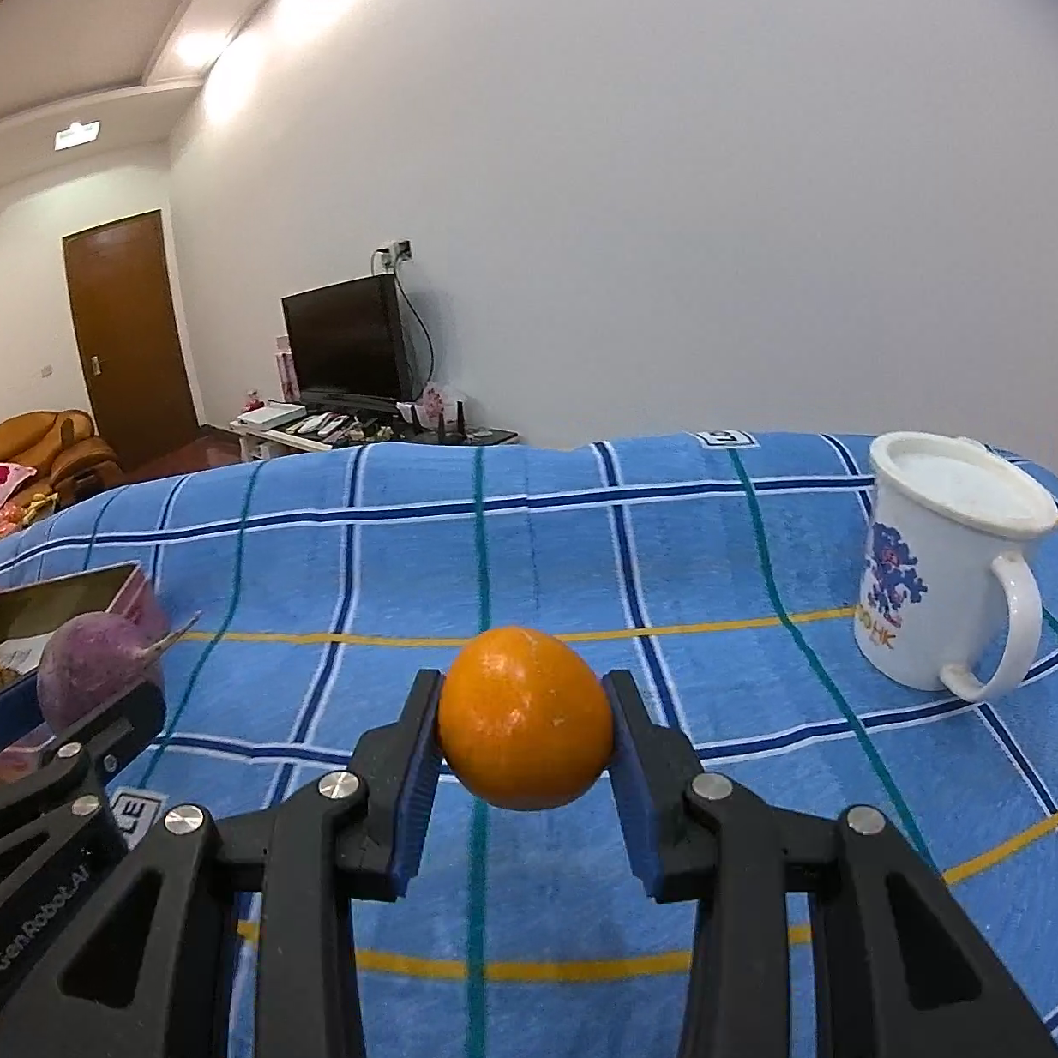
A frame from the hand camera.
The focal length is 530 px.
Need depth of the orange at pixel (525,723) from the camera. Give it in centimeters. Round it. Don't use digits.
Nine centimetres
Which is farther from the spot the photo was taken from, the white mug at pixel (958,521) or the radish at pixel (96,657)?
The white mug
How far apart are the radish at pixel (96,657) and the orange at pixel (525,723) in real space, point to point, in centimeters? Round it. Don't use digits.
Fourteen centimetres
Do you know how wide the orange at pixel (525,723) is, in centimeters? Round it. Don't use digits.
Three centimetres
